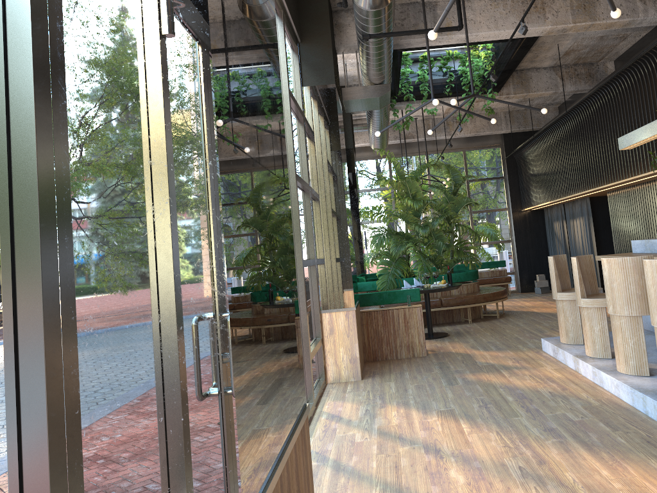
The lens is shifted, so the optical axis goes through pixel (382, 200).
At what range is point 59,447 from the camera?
4.07 feet

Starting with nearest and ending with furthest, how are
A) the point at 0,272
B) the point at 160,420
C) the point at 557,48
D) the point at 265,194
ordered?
the point at 0,272 → the point at 160,420 → the point at 265,194 → the point at 557,48

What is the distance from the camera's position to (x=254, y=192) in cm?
167

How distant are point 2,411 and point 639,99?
26.2 ft

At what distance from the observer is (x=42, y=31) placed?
1.32m

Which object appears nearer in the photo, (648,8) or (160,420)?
(160,420)

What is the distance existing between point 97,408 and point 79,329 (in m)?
0.18

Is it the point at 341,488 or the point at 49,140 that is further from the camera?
the point at 341,488

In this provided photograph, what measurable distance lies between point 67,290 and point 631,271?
4.37 m

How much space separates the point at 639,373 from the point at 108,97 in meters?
4.60

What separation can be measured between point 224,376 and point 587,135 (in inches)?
364

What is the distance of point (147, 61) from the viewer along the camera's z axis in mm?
1342

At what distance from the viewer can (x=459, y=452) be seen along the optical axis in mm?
3735

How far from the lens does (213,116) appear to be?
4.37 feet

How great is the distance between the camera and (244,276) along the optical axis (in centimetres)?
146

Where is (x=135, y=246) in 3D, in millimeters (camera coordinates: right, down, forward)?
(-565, 105, 1304)

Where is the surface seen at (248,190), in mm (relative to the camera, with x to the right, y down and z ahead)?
(-377, -30, 1600)

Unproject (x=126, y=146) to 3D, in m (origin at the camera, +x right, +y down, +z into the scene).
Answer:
(-0.60, -0.13, 1.32)

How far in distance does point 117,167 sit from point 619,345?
14.9 ft

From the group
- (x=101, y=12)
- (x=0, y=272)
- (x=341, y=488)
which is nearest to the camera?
(x=0, y=272)

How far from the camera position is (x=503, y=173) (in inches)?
574

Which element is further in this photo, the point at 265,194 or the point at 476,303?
the point at 476,303

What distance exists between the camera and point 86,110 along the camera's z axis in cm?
133
